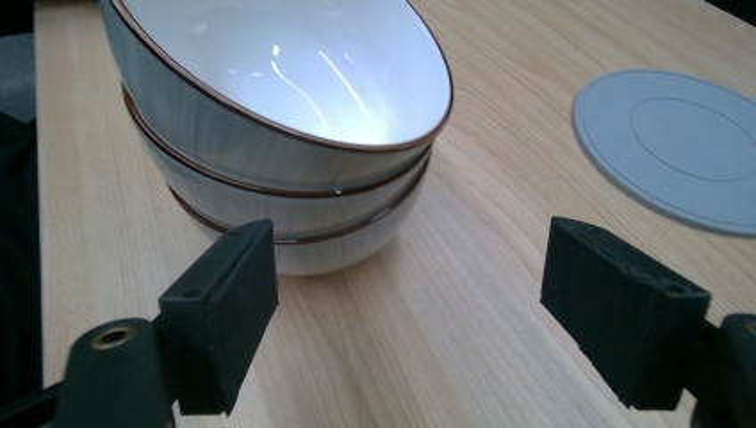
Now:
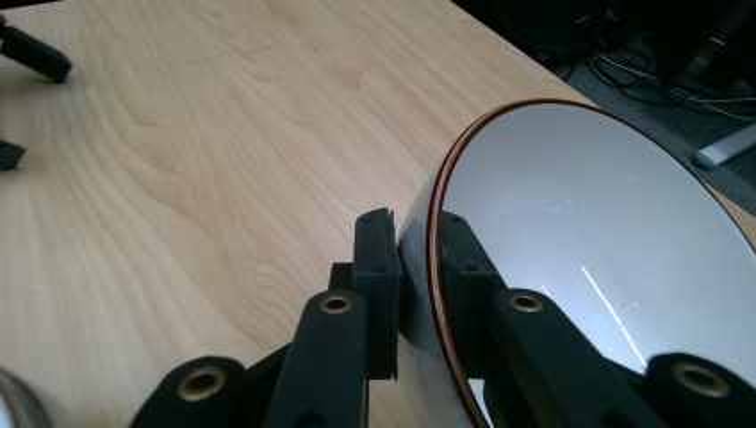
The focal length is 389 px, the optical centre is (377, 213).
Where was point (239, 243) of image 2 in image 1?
hidden
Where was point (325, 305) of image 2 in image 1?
on the gripper
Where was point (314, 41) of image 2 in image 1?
out of view
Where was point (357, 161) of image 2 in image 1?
[515, 36]
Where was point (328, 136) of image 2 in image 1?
[487, 19]
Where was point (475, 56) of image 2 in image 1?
out of view
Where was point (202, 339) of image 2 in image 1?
hidden
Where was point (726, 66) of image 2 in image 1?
out of view
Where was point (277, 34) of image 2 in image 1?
out of view
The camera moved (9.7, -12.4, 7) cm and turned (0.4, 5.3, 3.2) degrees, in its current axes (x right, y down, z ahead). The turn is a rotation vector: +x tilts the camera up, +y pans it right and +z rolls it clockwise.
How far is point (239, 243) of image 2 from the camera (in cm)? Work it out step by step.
Same point in image 1: hidden, so can't triangulate
Depth ≈ 23.7 cm
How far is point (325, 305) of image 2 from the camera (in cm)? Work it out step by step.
Same point in image 1: it moves with the camera, so can't triangulate
Depth ≈ 6.9 cm
